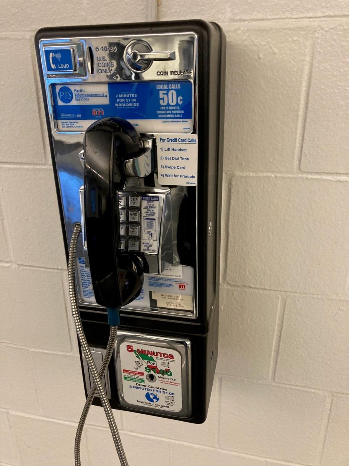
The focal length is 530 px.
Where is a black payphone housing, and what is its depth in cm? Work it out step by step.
Location: (147, 199)
Opposite edges: (127, 26), (169, 417)
Apparent size = sqrt((169 - 127)^2 + (417 - 26)^2) = 393 px
True size: about 51.4 cm
Depth = focal length * true size / apparent size = 530 * 51.4 / 393 = 69.3 cm
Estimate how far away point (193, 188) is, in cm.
68.9
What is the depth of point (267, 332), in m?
0.90
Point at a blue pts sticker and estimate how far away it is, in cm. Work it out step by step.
Location: (126, 105)
Opposite edges: (53, 105), (192, 106)
Apparent size = sqrt((192 - 53)^2 + (106 - 105)^2) = 139 px
True size: about 17.4 cm
Depth = focal length * true size / apparent size = 530 * 17.4 / 139 = 66.3 cm
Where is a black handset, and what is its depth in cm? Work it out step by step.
Location: (106, 213)
Opposite edges: (106, 119), (113, 306)
Apparent size = sqrt((113 - 106)^2 + (306 - 119)^2) = 187 px
True size: about 23.3 cm
Depth = focal length * true size / apparent size = 530 * 23.3 / 187 = 66.0 cm
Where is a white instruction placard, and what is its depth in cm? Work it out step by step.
Location: (177, 159)
Opposite edges: (174, 134), (180, 185)
Apparent size = sqrt((180 - 174)^2 + (185 - 134)^2) = 51 px
True size: about 6.6 cm
Depth = focal length * true size / apparent size = 530 * 6.6 / 51 = 68.6 cm
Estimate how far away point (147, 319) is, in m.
0.78
